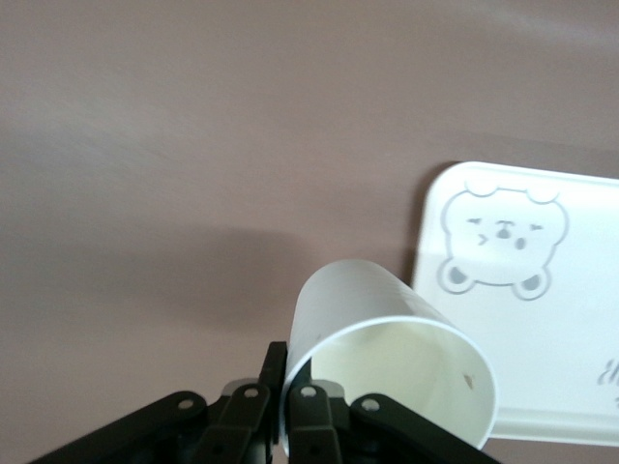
The tray at pixel (551, 368) is how far from the camera (cm)? Digits only. Answer: 31
Need depth of the surface at (400, 359) from the camera. I need it in cm. Digits only. Answer: 19
What depth would a depth sensor at the camera report for the surface at (586, 194) (cm)? Digits only. Answer: 29
So how far away from us is the surface at (595, 238) in this picture (cm)? Digits only. Answer: 29
